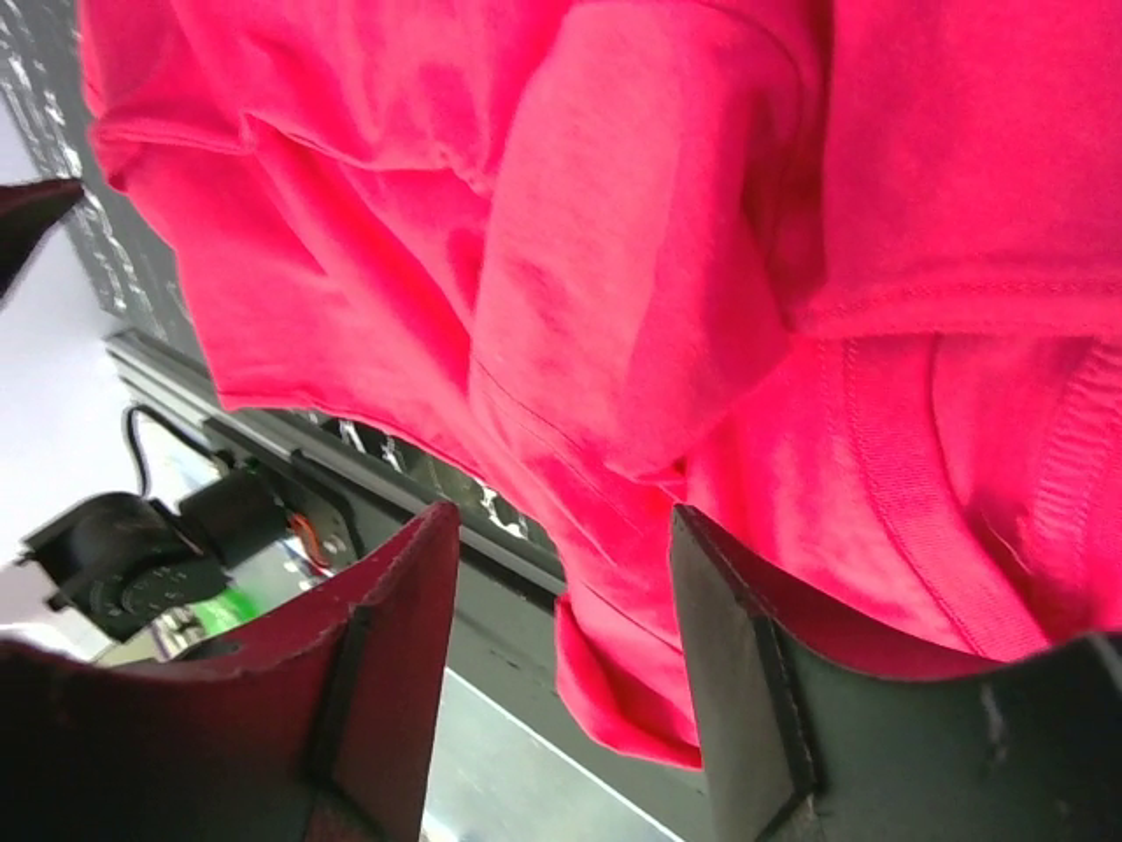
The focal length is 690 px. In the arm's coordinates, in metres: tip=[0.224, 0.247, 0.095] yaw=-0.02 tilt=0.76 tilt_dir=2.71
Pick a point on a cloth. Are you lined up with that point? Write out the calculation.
Cloth: at (768, 264)
Spot straight below the gripper: (646, 452)
Offset right in the picture ≈ 0.011 m
Offset up in the picture ≈ 0.042 m
Picture right, in the arm's axes = (cos(yaw), sin(yaw)) = (cos(-0.02), sin(-0.02)) = (1.000, -0.020)
Picture up, in the arm's axes = (-sin(yaw), cos(yaw)) = (0.020, 1.000)
Move = offset right * picture right + offset up * picture up = 0.011 * (1.000, -0.020) + 0.042 * (0.020, 1.000) = (0.012, 0.042) m
New position = tip + move = (0.224, 0.247) + (0.012, 0.042) = (0.236, 0.289) m
Length of the move = sqrt(0.012^2 + 0.042^2) = 0.044 m
Lined up (within 0.02 m)? 0.044 >= 0.02, so no
